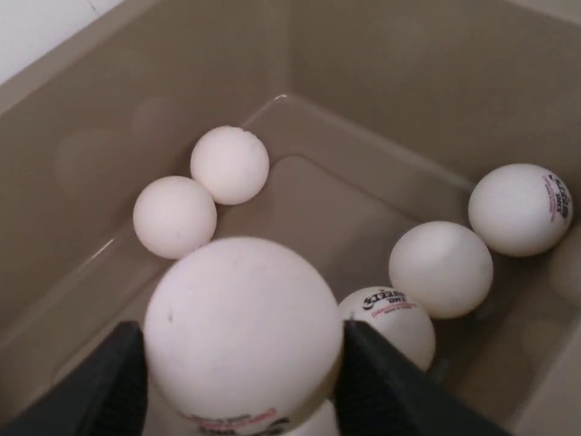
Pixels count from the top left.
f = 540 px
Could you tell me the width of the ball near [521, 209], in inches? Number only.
1.6
